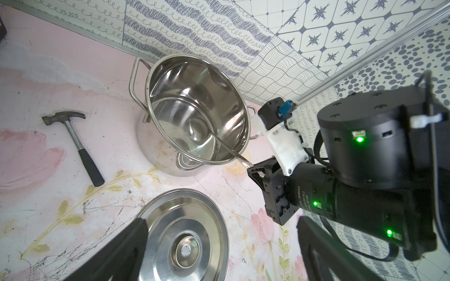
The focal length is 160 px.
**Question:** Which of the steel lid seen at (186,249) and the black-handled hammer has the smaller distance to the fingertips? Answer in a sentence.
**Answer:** Pretty sure it's the steel lid.

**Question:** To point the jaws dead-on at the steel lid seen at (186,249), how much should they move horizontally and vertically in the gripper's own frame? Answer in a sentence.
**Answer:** It's 3.2 inches left and 11.6 inches down in the gripper's frame.

